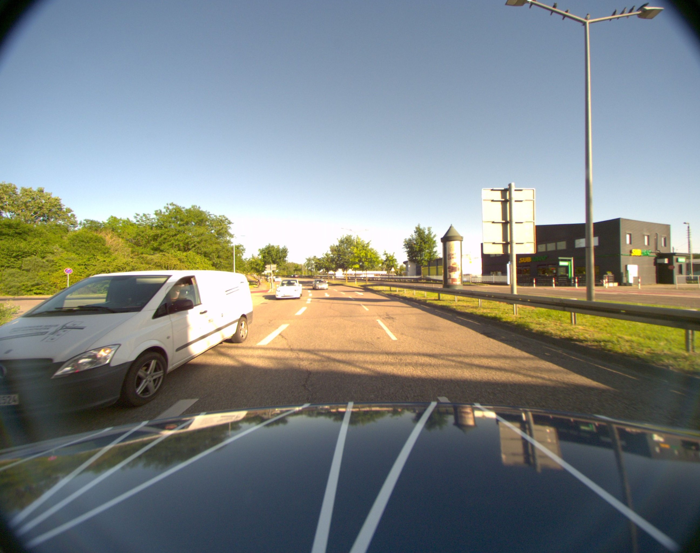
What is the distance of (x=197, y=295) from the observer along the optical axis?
4.70 metres

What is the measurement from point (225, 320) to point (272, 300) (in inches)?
601

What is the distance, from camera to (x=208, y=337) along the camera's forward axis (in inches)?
191

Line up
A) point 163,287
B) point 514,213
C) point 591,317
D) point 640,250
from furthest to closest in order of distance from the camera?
point 640,250 > point 514,213 > point 591,317 > point 163,287

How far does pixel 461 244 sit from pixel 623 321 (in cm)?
1561

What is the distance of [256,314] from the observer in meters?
12.3

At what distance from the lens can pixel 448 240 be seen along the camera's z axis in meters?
19.4

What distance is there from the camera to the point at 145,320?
11.4 ft

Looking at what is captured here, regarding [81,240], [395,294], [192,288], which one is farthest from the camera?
[81,240]

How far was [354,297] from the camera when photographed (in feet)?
68.7

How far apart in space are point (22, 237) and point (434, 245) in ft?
193

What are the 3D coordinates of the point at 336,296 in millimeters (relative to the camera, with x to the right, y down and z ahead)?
(-1323, 1552, 22626)

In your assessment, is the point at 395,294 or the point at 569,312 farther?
the point at 395,294

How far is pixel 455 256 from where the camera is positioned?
19.2 meters

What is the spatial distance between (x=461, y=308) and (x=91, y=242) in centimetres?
4665

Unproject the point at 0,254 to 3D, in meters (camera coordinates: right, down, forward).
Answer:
(-41.06, -2.94, 28.80)

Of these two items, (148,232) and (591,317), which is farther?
(148,232)

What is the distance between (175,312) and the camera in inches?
152

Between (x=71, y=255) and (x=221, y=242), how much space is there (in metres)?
21.0

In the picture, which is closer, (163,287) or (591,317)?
(163,287)

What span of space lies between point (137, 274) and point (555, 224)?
5342 centimetres

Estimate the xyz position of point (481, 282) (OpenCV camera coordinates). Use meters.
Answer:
(17.43, 0.46, 32.94)

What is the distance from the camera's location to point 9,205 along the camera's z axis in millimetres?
58851
